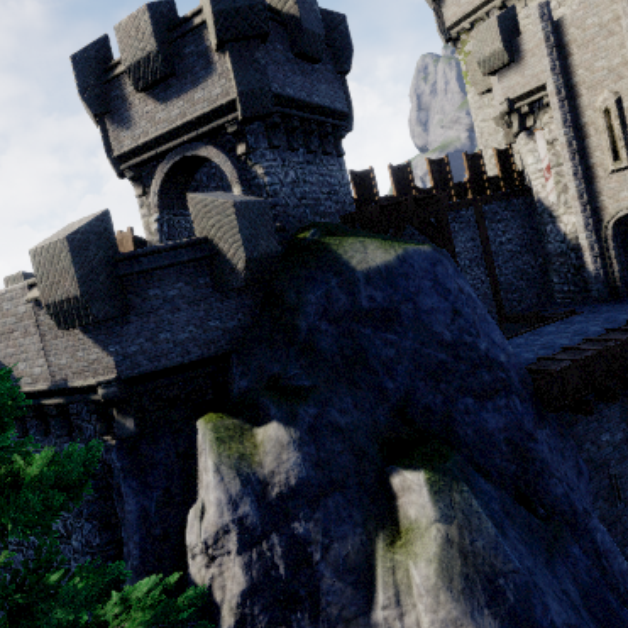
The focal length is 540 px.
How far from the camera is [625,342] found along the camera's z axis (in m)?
15.1

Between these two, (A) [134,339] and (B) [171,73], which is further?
(B) [171,73]

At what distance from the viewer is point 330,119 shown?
54.2 feet

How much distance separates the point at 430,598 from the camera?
359 inches

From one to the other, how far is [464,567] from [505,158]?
797 inches

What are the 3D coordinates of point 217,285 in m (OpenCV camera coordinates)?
(-2.14, -0.65, 11.63)

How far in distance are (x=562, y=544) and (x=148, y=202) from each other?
44.0 ft

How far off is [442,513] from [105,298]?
748cm

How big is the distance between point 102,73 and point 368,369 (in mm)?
11637

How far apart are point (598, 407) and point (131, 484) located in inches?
458

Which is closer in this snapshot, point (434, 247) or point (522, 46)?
point (434, 247)

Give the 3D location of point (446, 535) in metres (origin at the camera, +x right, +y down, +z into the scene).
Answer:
(2.16, 3.69, 9.44)

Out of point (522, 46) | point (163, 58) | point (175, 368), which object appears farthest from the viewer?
point (522, 46)

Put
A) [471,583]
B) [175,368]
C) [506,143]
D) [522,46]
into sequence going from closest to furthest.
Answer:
[471,583] < [175,368] < [522,46] < [506,143]

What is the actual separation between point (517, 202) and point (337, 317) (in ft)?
49.2

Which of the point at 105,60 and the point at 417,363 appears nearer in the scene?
the point at 417,363

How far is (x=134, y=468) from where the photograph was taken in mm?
11450

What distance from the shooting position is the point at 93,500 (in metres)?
12.3

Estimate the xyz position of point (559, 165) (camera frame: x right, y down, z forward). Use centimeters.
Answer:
(940, -583, 2178)

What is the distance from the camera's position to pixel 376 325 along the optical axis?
12.3m

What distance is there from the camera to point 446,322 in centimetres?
1274

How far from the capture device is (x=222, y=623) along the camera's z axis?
931cm

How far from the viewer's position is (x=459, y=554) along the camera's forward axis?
9338 mm
